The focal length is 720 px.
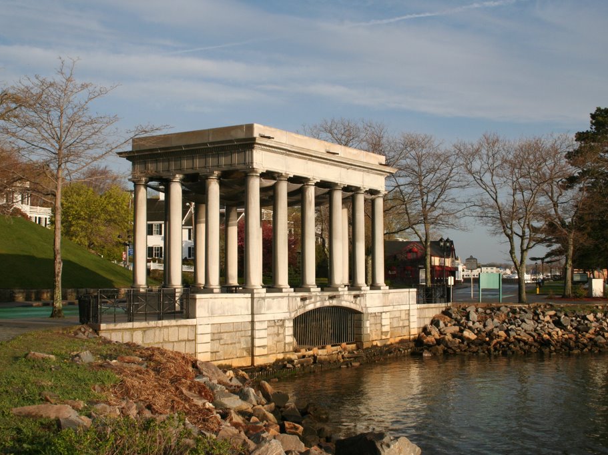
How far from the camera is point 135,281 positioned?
3171cm

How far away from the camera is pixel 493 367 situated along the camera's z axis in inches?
1357

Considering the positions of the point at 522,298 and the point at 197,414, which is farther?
the point at 522,298

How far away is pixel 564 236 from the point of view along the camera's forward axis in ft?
186

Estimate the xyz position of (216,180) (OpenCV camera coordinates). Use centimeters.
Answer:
(-373, -199, 3047)

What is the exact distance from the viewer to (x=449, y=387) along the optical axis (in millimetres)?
28870

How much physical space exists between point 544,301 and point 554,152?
10608 mm

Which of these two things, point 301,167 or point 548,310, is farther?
point 548,310

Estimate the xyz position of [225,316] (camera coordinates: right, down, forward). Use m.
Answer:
(-3.01, 3.42, 27.51)

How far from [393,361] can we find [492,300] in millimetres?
25826

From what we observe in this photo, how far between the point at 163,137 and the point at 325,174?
780cm

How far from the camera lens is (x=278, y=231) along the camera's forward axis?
31.5 meters

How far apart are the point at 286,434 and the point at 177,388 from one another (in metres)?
3.32

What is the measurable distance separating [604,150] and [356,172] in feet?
83.2

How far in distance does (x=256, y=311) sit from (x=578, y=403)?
12560 millimetres

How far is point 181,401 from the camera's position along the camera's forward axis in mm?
16715

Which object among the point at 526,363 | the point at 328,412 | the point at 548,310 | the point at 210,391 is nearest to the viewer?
the point at 210,391

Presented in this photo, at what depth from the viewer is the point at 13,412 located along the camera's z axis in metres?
12.5

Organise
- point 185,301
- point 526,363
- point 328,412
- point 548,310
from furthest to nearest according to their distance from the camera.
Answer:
point 548,310, point 526,363, point 185,301, point 328,412

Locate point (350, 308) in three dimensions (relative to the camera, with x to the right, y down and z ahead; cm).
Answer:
(229, 396, 3505)

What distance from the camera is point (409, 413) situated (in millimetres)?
23932

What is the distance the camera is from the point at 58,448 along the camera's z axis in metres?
10.4

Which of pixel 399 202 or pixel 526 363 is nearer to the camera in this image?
pixel 526 363
